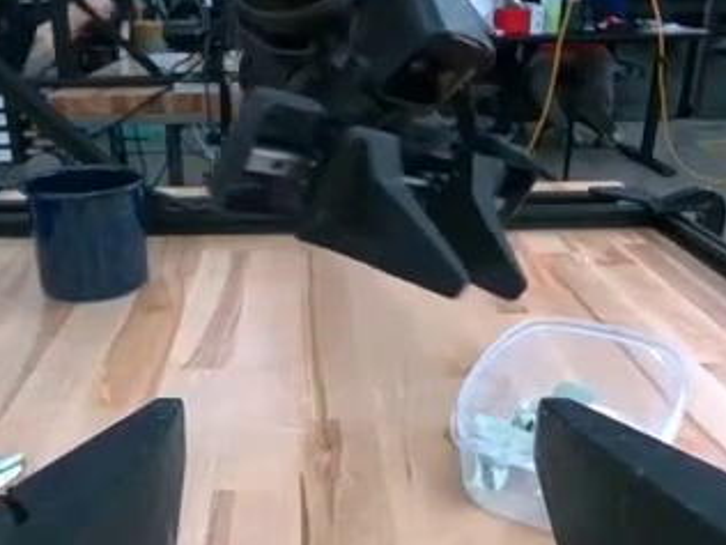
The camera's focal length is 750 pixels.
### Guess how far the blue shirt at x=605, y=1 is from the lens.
About 350.9 centimeters.

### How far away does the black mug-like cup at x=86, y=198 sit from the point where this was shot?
57.2 centimeters, roughly.

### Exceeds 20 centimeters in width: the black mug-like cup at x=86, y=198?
no

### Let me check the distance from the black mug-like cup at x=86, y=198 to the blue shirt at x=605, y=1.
Around 360.5 centimeters.

